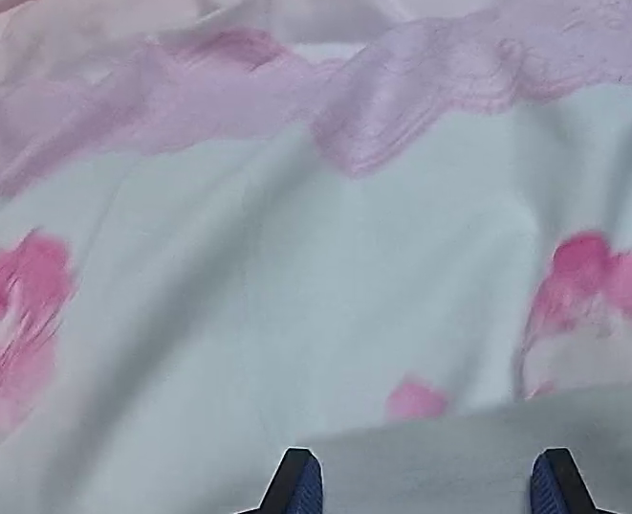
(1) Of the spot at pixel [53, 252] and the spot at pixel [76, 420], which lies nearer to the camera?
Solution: the spot at pixel [76, 420]
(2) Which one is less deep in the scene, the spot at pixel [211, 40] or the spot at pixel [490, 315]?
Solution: the spot at pixel [490, 315]
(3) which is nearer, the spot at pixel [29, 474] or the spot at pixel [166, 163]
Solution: the spot at pixel [29, 474]
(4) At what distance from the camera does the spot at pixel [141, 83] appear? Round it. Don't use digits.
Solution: twenty-seven centimetres
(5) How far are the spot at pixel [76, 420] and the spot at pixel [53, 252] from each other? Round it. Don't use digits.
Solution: six centimetres
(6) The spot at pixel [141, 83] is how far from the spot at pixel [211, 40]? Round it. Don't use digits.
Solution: four centimetres
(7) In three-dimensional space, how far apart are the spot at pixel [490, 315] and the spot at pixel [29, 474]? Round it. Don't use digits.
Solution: twelve centimetres
